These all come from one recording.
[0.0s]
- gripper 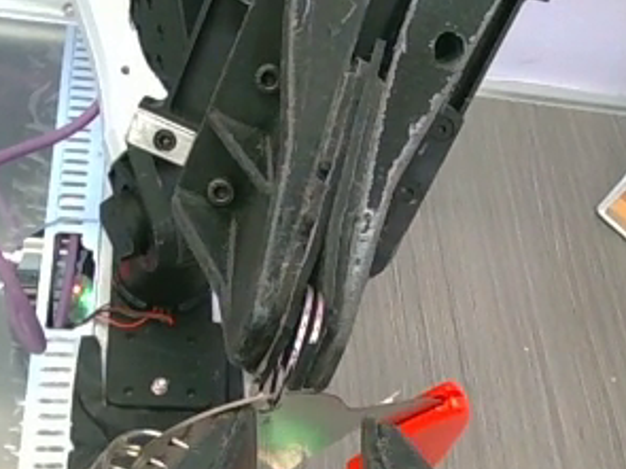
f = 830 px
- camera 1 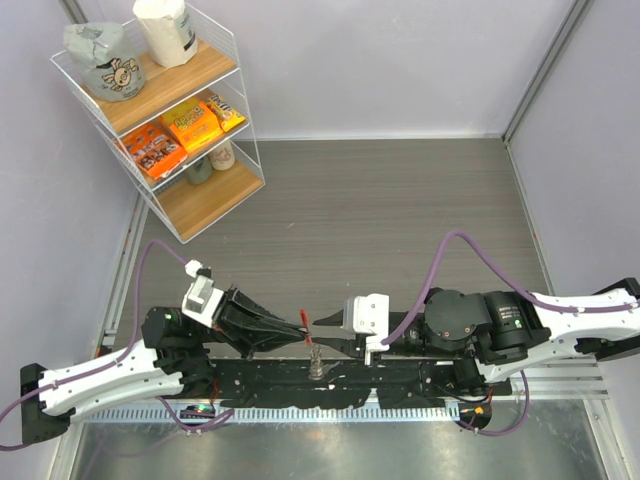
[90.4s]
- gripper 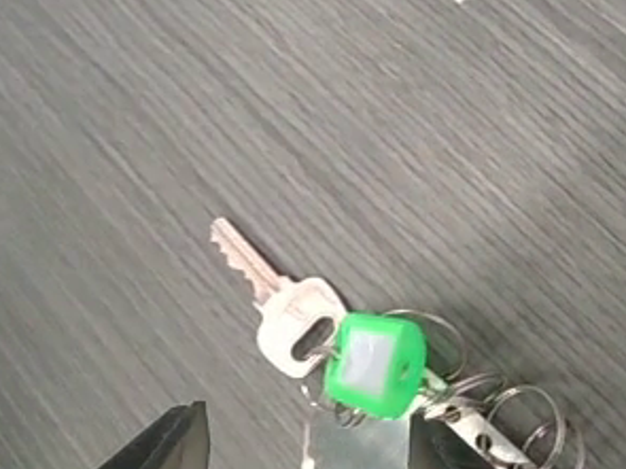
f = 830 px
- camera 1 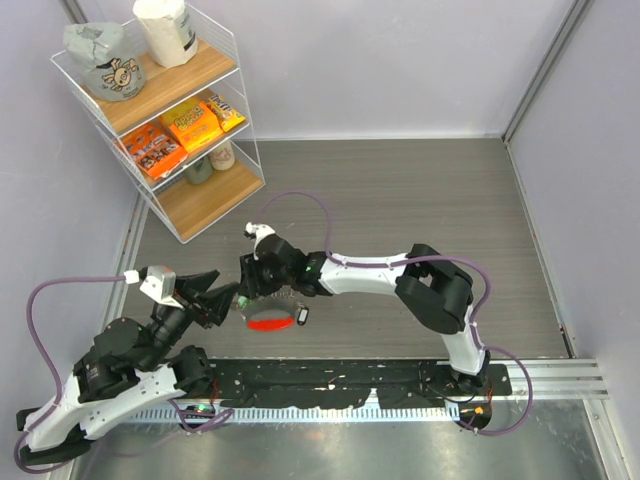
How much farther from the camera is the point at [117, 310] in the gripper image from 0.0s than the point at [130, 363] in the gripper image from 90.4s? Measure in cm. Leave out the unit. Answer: 30.1
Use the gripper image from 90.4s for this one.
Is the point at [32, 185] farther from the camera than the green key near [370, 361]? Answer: yes
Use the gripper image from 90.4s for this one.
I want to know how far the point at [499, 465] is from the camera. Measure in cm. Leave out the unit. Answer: 18.9
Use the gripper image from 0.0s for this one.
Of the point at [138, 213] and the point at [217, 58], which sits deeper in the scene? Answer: point at [138, 213]
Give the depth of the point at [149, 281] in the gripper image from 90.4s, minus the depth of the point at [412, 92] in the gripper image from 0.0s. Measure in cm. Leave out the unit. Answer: 7.3
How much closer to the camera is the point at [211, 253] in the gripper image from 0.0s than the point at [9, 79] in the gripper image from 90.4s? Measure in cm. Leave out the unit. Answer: 9.1
